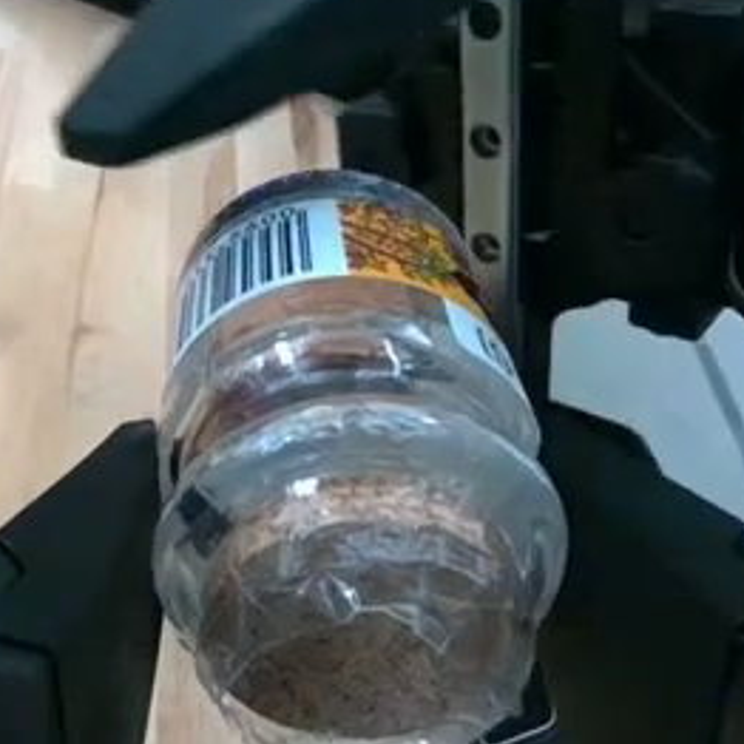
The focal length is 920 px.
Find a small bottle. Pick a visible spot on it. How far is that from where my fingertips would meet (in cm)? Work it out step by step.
Where the fingertips would meet: pixel (334, 456), depth ≈ 11.0 cm
Small bottle: pixel (364, 532), depth ≈ 7.3 cm
Forward = object depth − fingertip depth = 7.3 − 11.0 = -3.7 cm
Right of the fingertips ≈ -0.1 cm
Down from the fingertips ≈ 0.0 cm
Straight-line distance = √(forward² + right² + down²) = √((-3.7)² + (-0.1)² + 0.0²) = 3.7 cm
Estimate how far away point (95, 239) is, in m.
0.47
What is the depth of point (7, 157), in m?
0.48
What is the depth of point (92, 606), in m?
0.07
